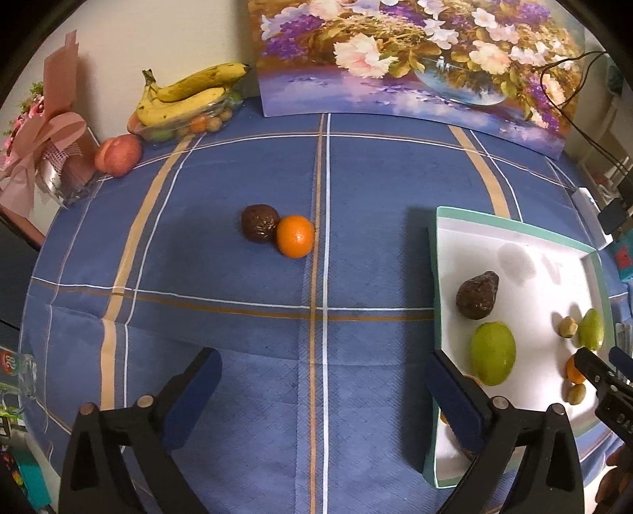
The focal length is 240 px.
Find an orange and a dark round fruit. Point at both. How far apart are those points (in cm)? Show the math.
Orange: at (295, 231), depth ≈ 18.9 cm
Dark round fruit: at (260, 220), depth ≈ 20.0 cm
Offset across the image ≈ 3.4 cm
Depth offset = 20.0 − 18.9 = 1.1 cm
Distance = √(offset across the image² + depth offset²) = √(3.4² + 1.1²) = 3.6 cm
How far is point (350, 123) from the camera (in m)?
0.289
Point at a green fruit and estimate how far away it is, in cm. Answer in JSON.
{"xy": [493, 346], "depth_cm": 13.6}
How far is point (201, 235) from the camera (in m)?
0.226
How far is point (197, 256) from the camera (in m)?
0.217
